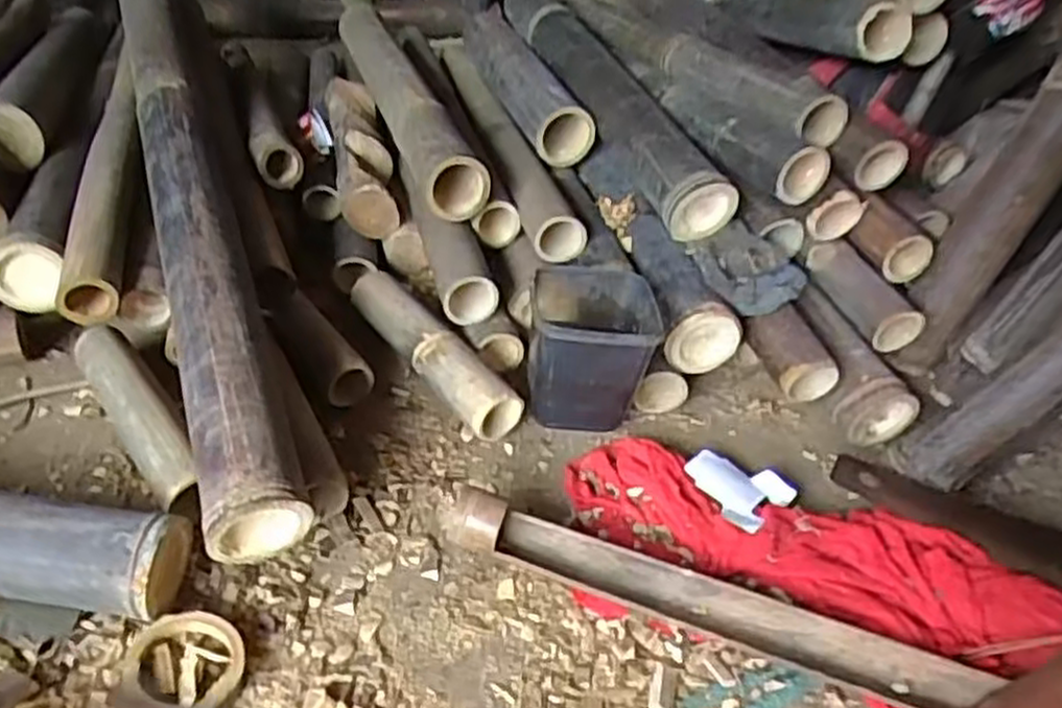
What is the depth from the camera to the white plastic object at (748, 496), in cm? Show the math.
Edges: (695, 454), (763, 523)
Physical size across the line of sight ≈ 8.6 cm
Apparent size = √((763 - 695)² + (523 - 454)²) = 97 px
Focal length ≈ 820 px
Depth = focal length × physical size / apparent size = 820 × 8.6 / 97 = 72.7 cm
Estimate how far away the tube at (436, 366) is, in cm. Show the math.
Edges: (358, 277), (512, 430)
Physical size across the line of sight ≈ 22.1 cm
Apparent size = √((512 - 358)² + (430 - 277)²) = 217 px
Depth = focal length × physical size / apparent size = 820 × 22.1 / 217 = 83.5 cm
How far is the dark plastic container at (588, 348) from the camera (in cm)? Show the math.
Edges: (596, 265), (596, 432)
Physical size across the line of sight ≈ 16.2 cm
Apparent size = 432 - 265 = 167 px
Depth = focal length × physical size / apparent size = 820 × 16.2 / 167 = 79.5 cm
